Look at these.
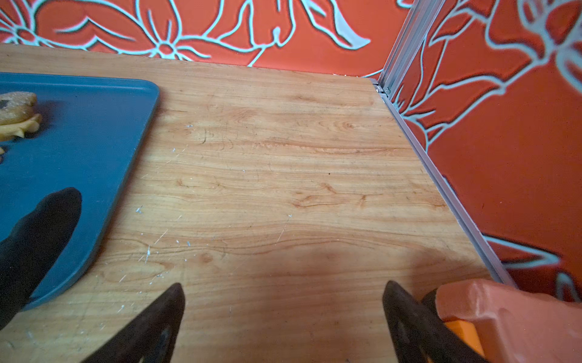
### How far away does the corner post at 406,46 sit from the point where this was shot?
0.418 meters

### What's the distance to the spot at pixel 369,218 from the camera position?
0.215 meters

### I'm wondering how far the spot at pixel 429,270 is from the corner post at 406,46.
0.419 meters

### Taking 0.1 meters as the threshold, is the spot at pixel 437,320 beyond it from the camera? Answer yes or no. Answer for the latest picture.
No

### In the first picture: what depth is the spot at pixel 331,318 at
0.156 meters

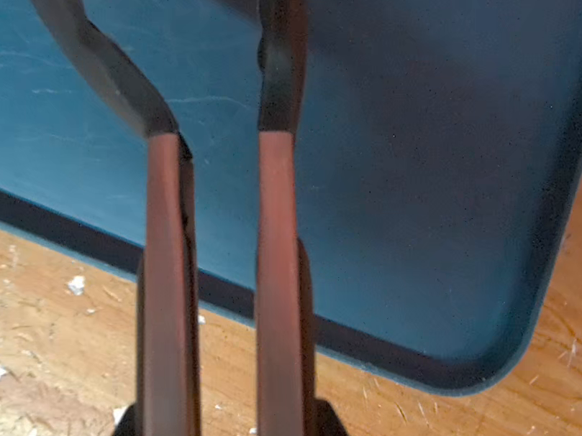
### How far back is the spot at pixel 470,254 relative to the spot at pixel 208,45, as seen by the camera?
0.032 meters

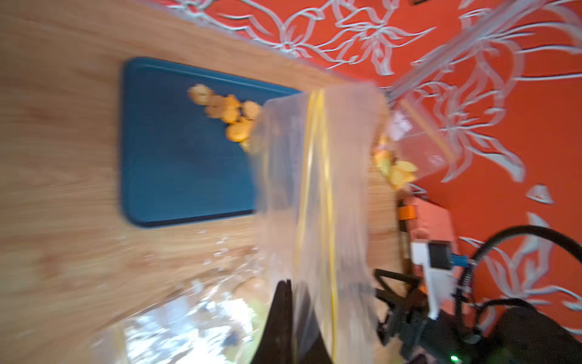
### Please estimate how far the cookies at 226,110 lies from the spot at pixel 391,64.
0.590 meters

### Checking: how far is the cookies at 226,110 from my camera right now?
0.375 meters

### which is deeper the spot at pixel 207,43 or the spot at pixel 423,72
The spot at pixel 423,72

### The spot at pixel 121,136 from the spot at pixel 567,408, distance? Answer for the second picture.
0.221 meters

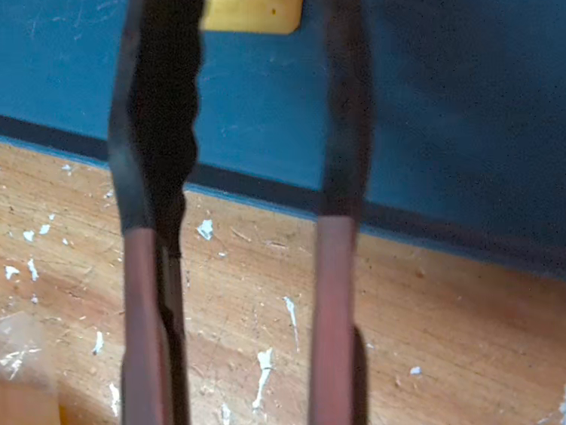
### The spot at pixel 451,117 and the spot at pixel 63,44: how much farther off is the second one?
0.031 meters

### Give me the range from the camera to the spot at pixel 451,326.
0.174 meters

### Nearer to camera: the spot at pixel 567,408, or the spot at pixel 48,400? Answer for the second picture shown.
The spot at pixel 48,400

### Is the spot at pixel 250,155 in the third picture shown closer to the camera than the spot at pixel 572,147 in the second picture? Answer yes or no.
No

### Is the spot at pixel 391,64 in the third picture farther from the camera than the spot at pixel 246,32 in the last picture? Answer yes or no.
Yes

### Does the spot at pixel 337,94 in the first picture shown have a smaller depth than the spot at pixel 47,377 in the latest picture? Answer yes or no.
No

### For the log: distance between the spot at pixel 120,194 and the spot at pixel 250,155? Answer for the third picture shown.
0.204 meters

